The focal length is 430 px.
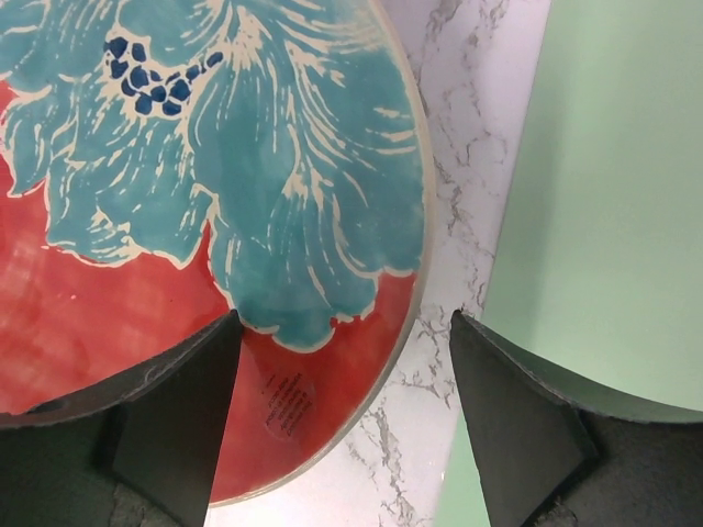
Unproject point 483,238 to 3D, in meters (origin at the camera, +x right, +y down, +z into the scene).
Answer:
(0.052, -0.010, 0.167)

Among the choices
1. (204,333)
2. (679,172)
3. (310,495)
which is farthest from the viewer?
(310,495)

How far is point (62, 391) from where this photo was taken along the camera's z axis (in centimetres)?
17.1

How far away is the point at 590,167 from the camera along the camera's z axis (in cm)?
15.3

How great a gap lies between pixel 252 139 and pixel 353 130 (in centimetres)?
3.7

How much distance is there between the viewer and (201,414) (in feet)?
0.360

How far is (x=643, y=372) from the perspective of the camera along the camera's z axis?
15.8 cm

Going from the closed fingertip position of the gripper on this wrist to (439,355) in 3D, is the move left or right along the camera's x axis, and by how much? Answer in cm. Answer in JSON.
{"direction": "right", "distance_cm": 3.9}

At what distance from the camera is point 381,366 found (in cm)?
13.5

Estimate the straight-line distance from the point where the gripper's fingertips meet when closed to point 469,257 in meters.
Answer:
0.058

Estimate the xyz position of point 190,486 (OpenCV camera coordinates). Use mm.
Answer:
(-38, 53, 102)

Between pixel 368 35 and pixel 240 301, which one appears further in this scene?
pixel 240 301

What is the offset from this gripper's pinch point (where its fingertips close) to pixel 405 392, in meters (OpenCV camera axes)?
(0.026, 0.034, 0.035)

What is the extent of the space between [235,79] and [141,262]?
7.6 cm

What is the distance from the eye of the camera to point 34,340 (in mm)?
174

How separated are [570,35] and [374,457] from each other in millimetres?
184

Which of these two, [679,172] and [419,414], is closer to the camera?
[679,172]

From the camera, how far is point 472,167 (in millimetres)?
164

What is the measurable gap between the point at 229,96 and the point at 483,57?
93mm

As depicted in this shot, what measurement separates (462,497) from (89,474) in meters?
0.165

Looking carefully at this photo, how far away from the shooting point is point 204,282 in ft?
0.518

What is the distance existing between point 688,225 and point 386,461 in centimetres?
15.0

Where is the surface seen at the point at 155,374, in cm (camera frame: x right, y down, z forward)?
(-4.2, 2.4, 9.2)

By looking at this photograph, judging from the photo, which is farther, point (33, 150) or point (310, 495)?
point (310, 495)

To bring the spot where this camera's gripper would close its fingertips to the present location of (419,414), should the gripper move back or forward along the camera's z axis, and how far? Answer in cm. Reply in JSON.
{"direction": "forward", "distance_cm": 3.5}

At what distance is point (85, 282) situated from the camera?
169 millimetres

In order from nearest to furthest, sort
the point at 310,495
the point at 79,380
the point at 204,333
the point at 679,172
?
1. the point at 204,333
2. the point at 679,172
3. the point at 79,380
4. the point at 310,495
